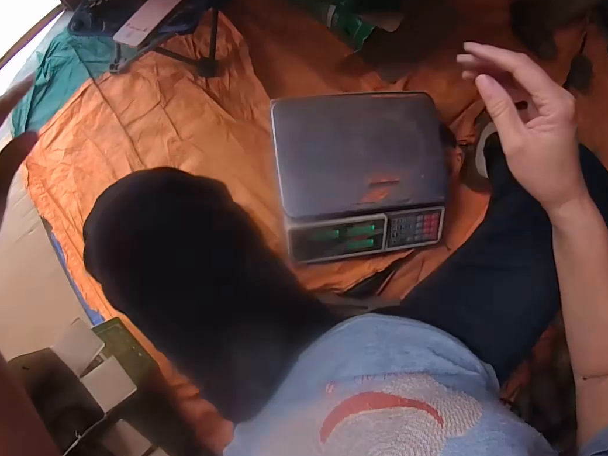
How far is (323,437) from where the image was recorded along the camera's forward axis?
0.228m

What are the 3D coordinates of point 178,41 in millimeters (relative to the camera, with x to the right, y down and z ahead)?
(-295, -436, 722)

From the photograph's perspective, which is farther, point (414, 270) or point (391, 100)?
point (414, 270)

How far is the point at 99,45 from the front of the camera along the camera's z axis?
70.4 cm

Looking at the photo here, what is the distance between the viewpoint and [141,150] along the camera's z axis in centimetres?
71.7

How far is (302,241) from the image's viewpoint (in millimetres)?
677

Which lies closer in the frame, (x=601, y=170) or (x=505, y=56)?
(x=505, y=56)

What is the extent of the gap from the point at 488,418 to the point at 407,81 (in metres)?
0.747

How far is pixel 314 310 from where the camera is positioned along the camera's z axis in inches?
19.74

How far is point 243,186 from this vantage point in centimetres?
73.2

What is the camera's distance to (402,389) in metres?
0.256

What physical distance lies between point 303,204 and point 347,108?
20.3 cm

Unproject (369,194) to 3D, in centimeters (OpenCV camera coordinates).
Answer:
(12.0, -6.3, 65.6)

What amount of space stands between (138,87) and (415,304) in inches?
28.65

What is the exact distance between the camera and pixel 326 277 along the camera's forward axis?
2.360 feet

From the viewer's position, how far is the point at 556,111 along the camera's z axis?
0.180m

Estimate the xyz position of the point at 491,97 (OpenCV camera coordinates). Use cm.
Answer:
(13.2, -9.4, 21.8)

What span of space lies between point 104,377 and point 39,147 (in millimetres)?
589

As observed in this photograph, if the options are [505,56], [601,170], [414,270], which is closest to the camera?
[505,56]

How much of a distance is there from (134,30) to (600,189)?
2.464 feet

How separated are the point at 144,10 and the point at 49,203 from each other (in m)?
0.476

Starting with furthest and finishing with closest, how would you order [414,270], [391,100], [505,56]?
[414,270], [391,100], [505,56]

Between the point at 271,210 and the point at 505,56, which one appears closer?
the point at 505,56
